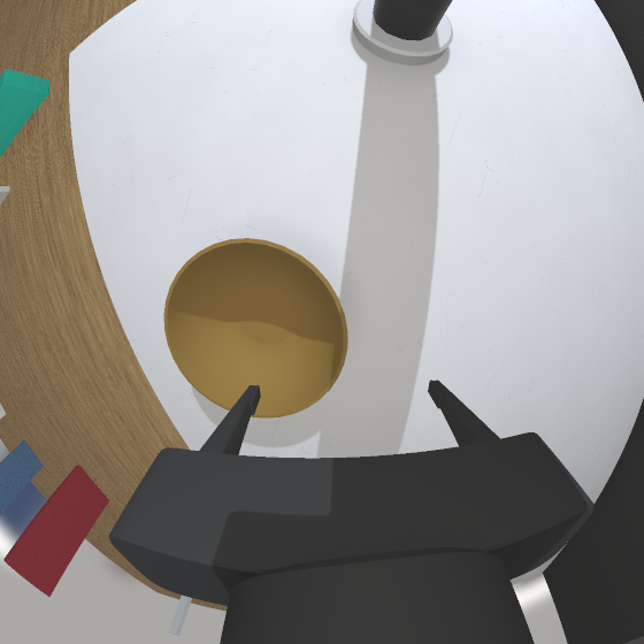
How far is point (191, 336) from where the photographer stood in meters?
0.23

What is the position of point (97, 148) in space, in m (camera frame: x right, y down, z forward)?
(-0.247, -0.190, 0.203)

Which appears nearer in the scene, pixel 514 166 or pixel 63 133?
pixel 514 166

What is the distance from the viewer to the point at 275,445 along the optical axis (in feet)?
1.02

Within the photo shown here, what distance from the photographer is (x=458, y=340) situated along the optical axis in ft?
0.83

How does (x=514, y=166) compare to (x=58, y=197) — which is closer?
(x=514, y=166)

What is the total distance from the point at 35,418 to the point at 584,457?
296.3 cm

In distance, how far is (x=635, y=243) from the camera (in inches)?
7.68

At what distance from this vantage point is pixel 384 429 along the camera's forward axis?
0.29m

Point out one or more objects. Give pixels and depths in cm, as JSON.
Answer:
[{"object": "bowl", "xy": [255, 327], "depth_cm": 25.7}]

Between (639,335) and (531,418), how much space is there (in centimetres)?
23.6

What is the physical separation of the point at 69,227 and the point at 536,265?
1492mm

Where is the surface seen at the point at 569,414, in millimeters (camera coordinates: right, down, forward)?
(351, 131, 282)

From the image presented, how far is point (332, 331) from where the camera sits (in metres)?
0.23

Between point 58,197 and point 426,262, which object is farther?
point 58,197

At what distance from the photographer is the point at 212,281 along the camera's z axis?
0.23m

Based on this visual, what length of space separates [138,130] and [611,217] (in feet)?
1.72

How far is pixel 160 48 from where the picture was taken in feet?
0.54
